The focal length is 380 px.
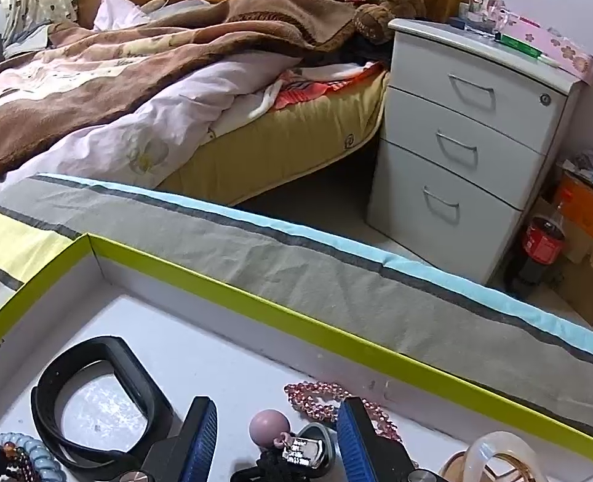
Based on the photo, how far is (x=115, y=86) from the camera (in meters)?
0.681

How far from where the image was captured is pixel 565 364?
16.5cm

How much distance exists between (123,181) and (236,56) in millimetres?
358

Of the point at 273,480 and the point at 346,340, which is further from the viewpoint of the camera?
the point at 346,340

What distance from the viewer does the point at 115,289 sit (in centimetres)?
18.7

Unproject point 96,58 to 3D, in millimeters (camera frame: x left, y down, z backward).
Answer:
(615, -619, -996)

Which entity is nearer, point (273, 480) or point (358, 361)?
point (273, 480)

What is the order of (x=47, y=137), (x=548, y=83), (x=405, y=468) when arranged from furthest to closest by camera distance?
(x=548, y=83)
(x=47, y=137)
(x=405, y=468)

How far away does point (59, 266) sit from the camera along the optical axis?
0.163 m

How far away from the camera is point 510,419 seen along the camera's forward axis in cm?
11.6

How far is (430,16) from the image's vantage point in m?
0.921

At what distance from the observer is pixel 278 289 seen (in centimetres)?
19.4

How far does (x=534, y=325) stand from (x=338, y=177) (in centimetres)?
106.6

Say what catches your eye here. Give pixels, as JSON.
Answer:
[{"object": "pink bead bracelet", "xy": [326, 399]}, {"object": "translucent bangle", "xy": [502, 464]}]

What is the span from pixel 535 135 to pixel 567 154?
1.359 feet

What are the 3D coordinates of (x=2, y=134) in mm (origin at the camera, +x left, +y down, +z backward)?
(481, -209, -478)

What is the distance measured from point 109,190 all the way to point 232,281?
14.4 cm

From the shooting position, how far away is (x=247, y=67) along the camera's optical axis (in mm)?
681
